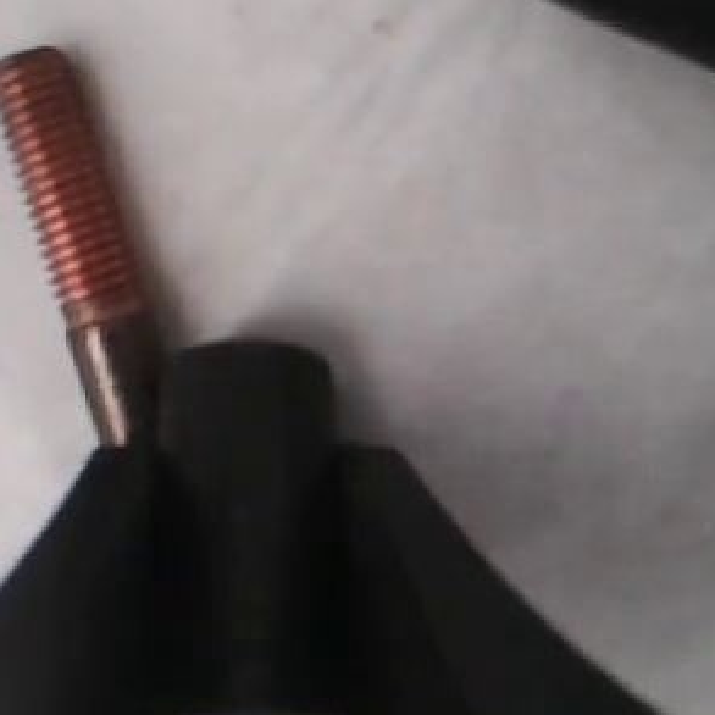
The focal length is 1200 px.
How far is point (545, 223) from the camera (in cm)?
10.6
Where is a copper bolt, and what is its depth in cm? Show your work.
Pixel: (40, 98)
Edges: (26, 51), (143, 431)
Span in pixels = sqrt((143 - 26)^2 + (431 - 51)^2) = 398 px
Real span: about 3.7 cm
Distance = focal length * real span / span in pixels = 1200 * 3.7 / 398 = 11.2 cm
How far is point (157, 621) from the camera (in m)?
0.104
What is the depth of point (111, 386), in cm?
11.3
